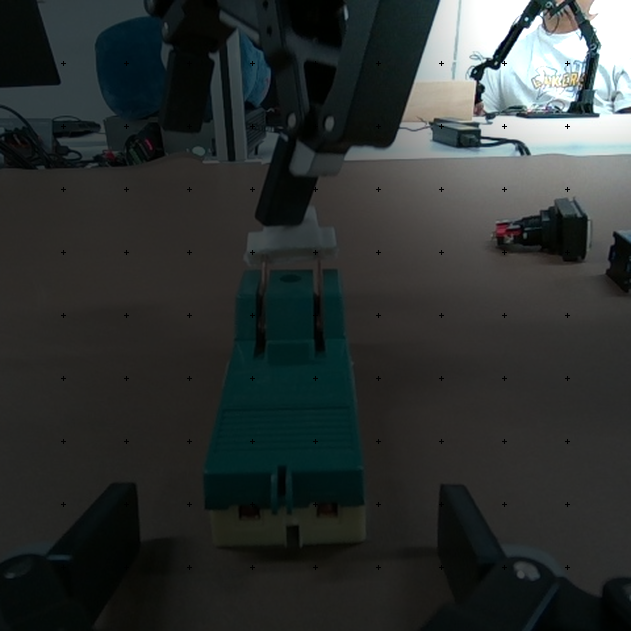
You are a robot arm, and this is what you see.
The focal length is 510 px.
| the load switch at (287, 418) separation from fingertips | 4 cm |
